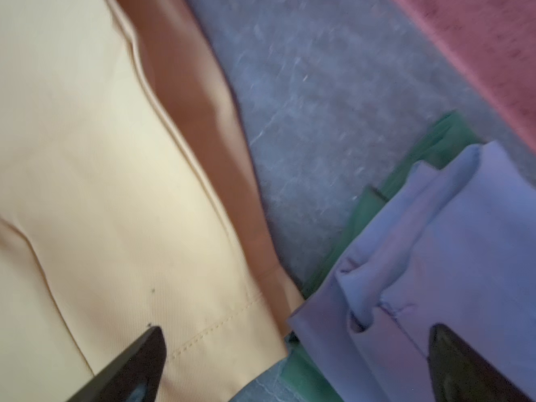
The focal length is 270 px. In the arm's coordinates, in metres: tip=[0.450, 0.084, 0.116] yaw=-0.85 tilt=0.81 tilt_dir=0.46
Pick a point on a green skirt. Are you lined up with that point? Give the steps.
Green skirt: pixel (371, 213)
Going straight down, the gripper lands at: (259, 318)
Offset right in the picture: about 0.083 m
Offset up in the picture: about 0.068 m
Picture right, in the arm's axes = (cos(yaw), sin(yaw)) = (cos(-0.85), sin(-0.85)) = (0.660, -0.751)
Picture up, in the arm's axes = (-sin(yaw), cos(yaw)) = (0.751, 0.660)
Move = offset right * picture right + offset up * picture up = 0.083 * (0.660, -0.751) + 0.068 * (0.751, 0.660) = (0.106, -0.017) m
Goal = tip + move = (0.450, 0.084) + (0.106, -0.017) = (0.556, 0.067) m
Distance to move = sqrt(0.106^2 + (-0.017)^2) = 0.107 m
Lined up (within 0.02 m)? 0.107 >= 0.02, so no
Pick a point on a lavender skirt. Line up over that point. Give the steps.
Lavender skirt: pixel (497, 267)
Going straight down, the gripper lands at: (259, 318)
Offset right in the picture: about 0.162 m
Offset up in the picture: about 0.030 m
Picture right, in the arm's axes = (cos(yaw), sin(yaw)) = (cos(-0.85), sin(-0.85)) = (0.660, -0.751)
Picture up, in the arm's axes = (-sin(yaw), cos(yaw)) = (0.751, 0.660)
Move = offset right * picture right + offset up * picture up = 0.162 * (0.660, -0.751) + 0.030 * (0.751, 0.660) = (0.129, -0.102) m
Goal = tip + move = (0.450, 0.084) + (0.129, -0.102) = (0.579, -0.018) m
Distance to move = sqrt(0.129^2 + (-0.102)^2) = 0.164 m
Lined up before moving (within 0.02 m)? 0.164 >= 0.02, so no
